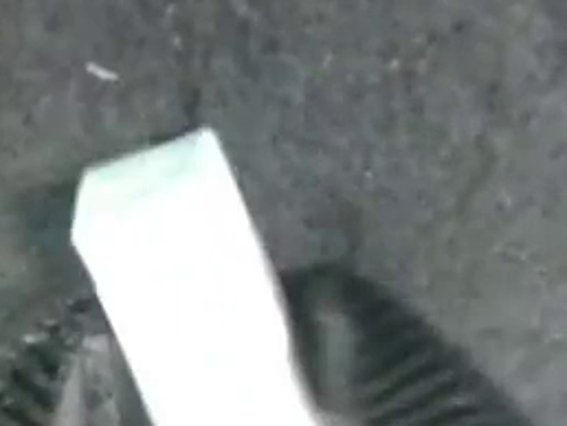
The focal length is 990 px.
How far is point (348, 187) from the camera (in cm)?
12.1
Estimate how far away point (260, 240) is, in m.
0.122
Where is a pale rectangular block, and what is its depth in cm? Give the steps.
Position in the image: (205, 370)
Edges: (145, 410), (294, 349)
Apparent size = √((294 − 145)² + (410 − 349)²) = 161 px
True size ≈ 1.8 cm
Depth = focal length × true size / apparent size = 990 × 1.8 / 161 = 11.1 cm
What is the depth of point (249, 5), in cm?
11.0
